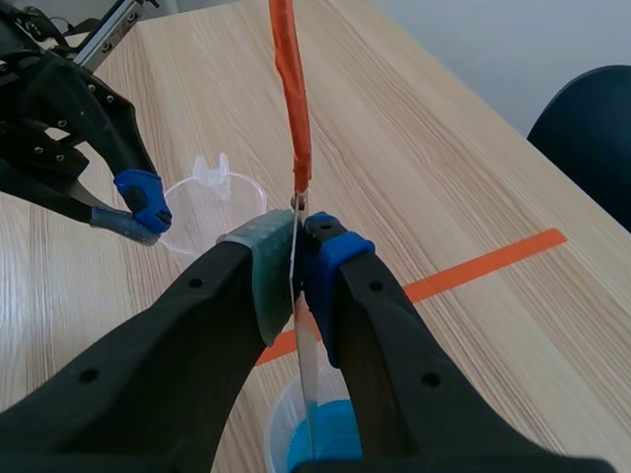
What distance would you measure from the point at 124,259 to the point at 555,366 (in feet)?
1.342

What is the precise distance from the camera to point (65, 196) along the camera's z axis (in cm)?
23.2

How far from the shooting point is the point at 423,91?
622 millimetres

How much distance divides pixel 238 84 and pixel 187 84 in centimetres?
7.5

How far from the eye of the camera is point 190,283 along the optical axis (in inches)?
3.53

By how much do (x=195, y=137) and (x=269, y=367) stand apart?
12.79 inches

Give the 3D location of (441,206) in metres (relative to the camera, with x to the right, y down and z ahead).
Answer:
(0.134, -0.032, 0.491)

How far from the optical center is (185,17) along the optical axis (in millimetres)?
802

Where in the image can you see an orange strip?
(287, 55)

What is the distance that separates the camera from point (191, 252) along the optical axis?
1.413 feet

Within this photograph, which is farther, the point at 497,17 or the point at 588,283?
the point at 497,17

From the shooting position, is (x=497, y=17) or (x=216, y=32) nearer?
(x=216, y=32)

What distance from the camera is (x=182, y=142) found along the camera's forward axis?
23.17 inches

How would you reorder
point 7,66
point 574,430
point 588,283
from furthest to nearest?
1. point 588,283
2. point 574,430
3. point 7,66

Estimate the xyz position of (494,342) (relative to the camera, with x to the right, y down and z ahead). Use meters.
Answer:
(0.152, 0.090, 0.391)

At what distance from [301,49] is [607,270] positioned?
1.712 ft

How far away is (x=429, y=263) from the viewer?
0.446 metres

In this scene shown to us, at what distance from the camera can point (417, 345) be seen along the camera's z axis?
0.237 ft
